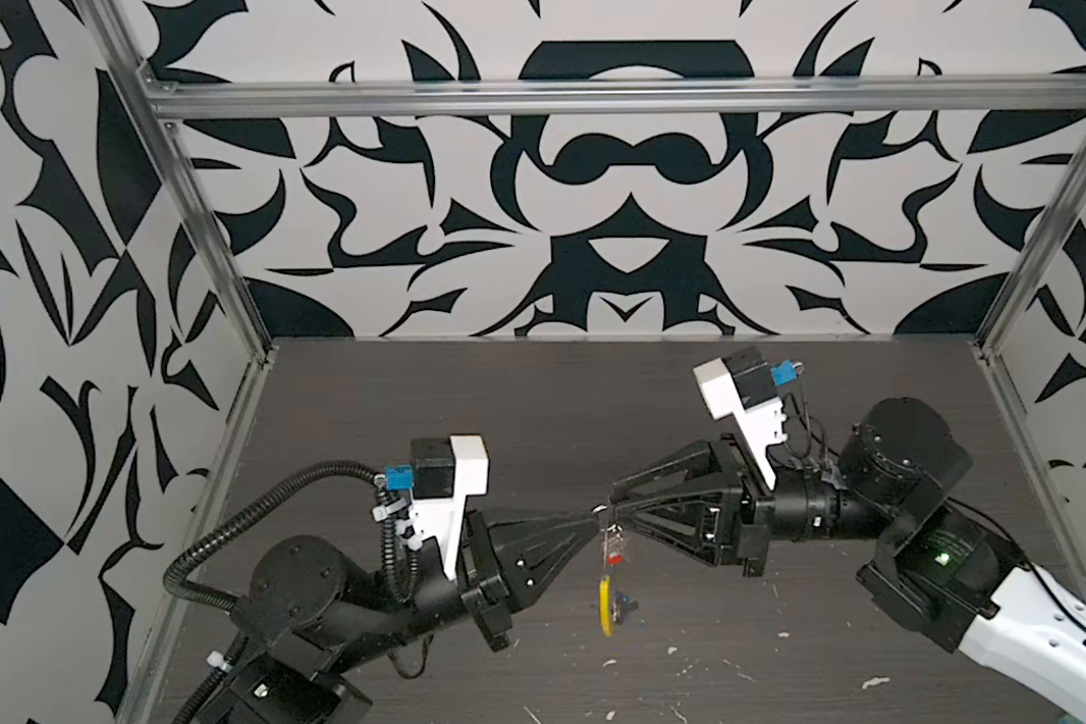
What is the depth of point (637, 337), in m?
1.265
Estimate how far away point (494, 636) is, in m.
0.515
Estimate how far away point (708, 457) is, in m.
0.559
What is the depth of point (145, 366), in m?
0.981
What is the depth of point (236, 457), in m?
1.122
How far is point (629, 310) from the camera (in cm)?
123.8
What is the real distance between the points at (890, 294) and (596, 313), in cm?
46.4
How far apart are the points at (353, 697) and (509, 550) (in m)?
0.139
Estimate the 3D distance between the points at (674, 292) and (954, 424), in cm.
74.9
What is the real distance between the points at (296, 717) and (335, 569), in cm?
11.0
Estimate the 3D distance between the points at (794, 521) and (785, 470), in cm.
3.6
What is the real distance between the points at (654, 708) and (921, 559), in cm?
44.3
